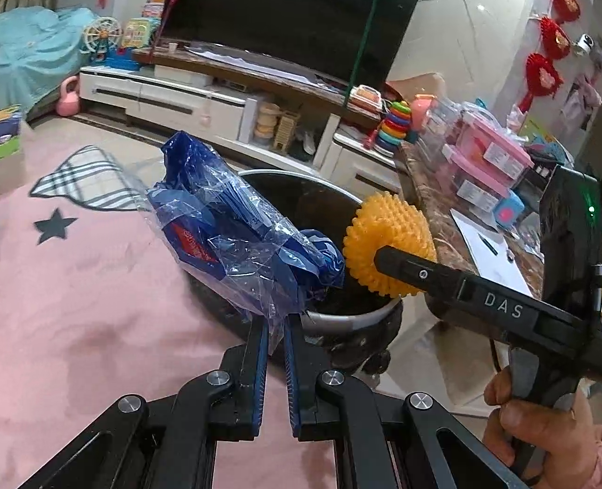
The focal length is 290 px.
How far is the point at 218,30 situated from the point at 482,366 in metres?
1.673

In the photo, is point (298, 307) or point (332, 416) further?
point (298, 307)

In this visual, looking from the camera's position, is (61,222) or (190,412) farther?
(61,222)

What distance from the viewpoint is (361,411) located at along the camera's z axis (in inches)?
2.47

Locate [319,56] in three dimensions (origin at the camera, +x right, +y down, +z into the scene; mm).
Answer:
(103, -839, 1094)

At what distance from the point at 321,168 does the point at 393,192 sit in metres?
0.328

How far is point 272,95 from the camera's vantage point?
120.2 cm

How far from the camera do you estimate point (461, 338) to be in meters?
0.700

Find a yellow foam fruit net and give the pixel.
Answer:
[386, 220]

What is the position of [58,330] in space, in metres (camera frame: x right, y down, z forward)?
(-0.162, 0.058, 0.138)

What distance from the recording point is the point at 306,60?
1120 mm

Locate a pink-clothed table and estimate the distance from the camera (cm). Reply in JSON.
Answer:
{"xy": [76, 317], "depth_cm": 15.1}

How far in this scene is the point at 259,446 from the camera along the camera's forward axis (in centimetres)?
13.9

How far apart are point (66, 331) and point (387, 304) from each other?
0.236 meters

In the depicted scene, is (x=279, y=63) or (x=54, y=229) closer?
(x=54, y=229)

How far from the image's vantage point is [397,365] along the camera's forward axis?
65.4cm

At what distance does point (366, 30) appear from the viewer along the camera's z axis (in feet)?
3.008

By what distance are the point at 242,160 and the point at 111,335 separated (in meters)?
1.246

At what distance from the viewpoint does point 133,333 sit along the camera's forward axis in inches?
6.34

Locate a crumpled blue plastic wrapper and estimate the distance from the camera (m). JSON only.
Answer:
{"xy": [235, 242], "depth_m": 0.113}
